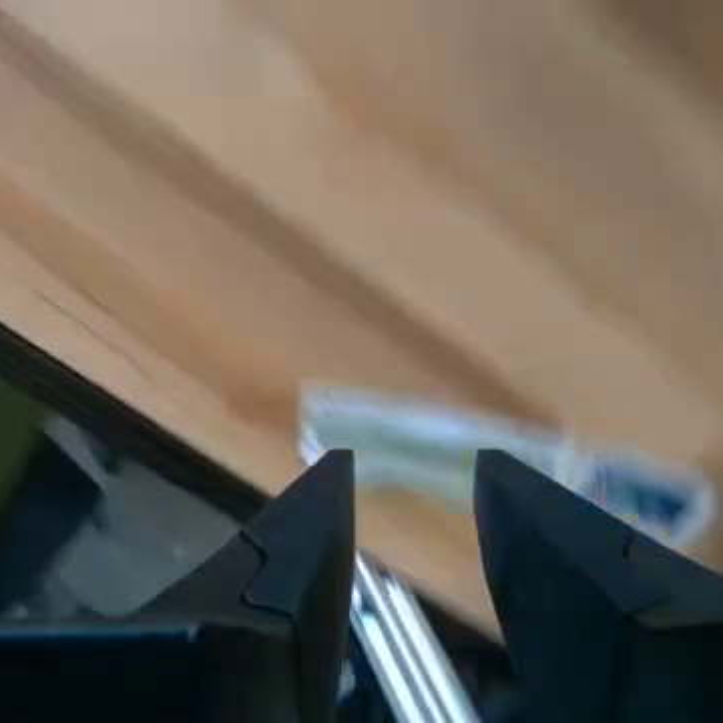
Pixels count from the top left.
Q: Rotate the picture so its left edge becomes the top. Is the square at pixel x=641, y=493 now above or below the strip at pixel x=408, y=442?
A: Below
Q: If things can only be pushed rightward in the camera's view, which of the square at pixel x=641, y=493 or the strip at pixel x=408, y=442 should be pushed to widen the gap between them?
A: The square
